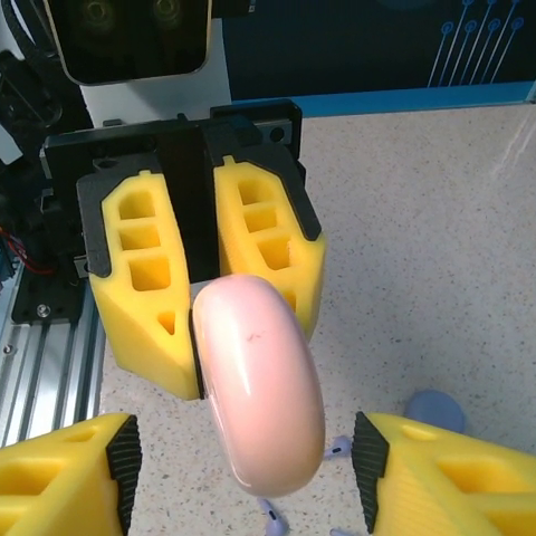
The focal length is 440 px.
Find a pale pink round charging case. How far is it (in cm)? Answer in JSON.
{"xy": [264, 395], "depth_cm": 7.9}
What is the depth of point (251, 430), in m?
0.079
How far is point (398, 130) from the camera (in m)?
0.658
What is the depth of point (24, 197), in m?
0.411
